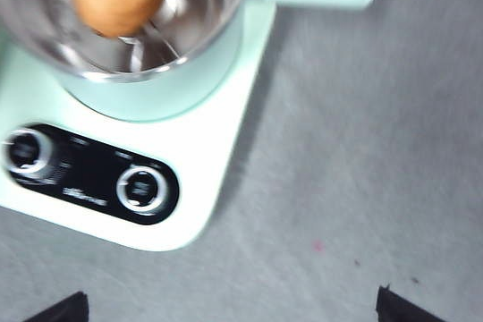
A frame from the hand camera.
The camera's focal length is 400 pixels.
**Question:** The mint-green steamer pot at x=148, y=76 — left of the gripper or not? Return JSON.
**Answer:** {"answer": true}

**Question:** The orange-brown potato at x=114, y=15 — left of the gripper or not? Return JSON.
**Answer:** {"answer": true}

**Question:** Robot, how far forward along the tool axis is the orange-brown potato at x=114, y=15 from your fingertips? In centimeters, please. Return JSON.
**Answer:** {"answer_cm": 16.6}

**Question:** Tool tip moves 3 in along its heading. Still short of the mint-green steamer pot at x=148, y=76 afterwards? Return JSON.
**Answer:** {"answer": true}

